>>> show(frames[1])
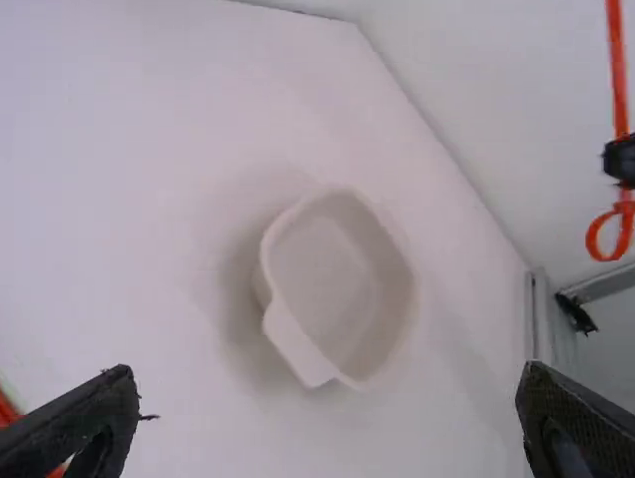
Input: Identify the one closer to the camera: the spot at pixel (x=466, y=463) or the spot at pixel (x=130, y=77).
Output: The spot at pixel (x=130, y=77), I think.
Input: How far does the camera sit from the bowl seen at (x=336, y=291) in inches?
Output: It's roughly 14.2 inches from the lens.
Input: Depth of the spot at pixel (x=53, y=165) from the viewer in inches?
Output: I'd estimate 9.2 inches.
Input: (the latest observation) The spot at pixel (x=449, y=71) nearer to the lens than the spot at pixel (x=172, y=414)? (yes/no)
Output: no
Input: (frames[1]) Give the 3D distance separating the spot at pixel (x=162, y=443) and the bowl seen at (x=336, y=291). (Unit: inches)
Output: Estimated: 7.7 inches.
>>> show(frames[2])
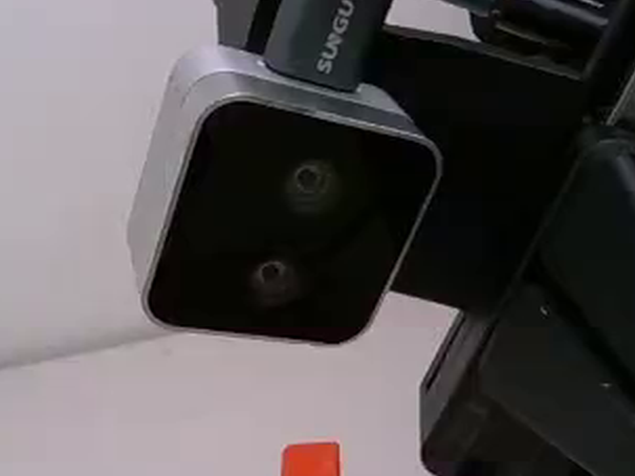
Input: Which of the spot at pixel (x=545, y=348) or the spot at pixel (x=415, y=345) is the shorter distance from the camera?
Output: The spot at pixel (x=545, y=348) is in front.
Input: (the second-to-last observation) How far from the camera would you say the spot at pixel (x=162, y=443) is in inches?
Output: I'd estimate 7.9 inches.
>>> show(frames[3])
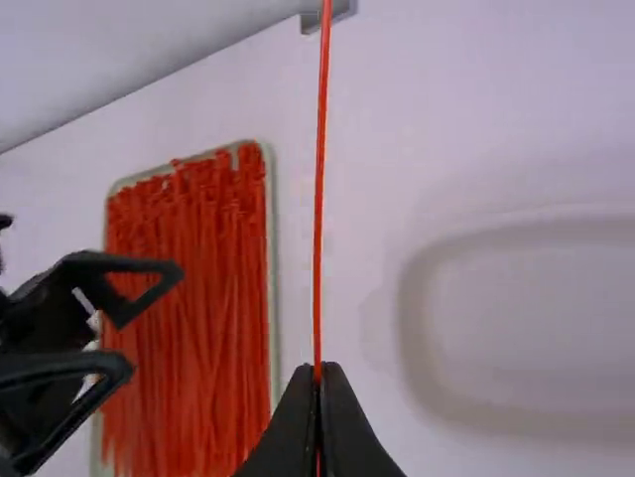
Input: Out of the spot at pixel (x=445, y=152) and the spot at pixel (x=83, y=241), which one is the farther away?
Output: the spot at pixel (x=83, y=241)
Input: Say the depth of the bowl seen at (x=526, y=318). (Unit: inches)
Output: About 10.7 inches.
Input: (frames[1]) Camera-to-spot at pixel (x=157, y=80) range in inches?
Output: It's roughly 13.0 inches from the lens.
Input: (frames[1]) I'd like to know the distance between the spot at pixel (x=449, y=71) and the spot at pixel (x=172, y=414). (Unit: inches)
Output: It's about 33.3 inches.
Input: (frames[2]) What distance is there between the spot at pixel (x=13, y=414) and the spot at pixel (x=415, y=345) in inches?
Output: It comes to 16.8 inches.
